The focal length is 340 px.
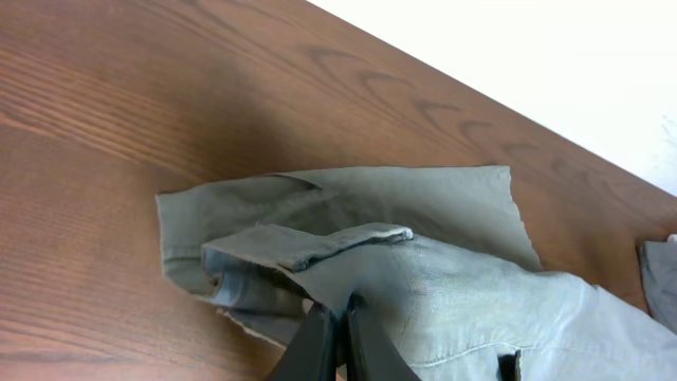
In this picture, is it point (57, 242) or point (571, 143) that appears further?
point (571, 143)

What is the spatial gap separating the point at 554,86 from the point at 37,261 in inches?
30.73

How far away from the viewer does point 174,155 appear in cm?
38.3

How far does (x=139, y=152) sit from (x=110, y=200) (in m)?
0.058

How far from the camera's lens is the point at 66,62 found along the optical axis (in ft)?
1.201

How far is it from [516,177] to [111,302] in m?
0.632

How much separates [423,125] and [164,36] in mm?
393

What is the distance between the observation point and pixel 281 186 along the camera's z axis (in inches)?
16.63

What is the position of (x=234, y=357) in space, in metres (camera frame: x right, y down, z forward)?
(-0.108, 0.168, 0.345)

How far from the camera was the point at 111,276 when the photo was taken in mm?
323

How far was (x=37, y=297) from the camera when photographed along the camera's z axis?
0.296 metres

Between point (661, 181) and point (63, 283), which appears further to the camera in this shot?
point (661, 181)

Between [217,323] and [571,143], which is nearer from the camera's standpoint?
[217,323]

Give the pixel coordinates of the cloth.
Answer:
[424,276]

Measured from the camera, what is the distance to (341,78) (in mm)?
523

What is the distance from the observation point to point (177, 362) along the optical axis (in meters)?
0.323

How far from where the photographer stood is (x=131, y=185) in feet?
1.165

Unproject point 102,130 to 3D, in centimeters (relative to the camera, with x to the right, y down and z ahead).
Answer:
(-25.3, -6.4, 35.9)
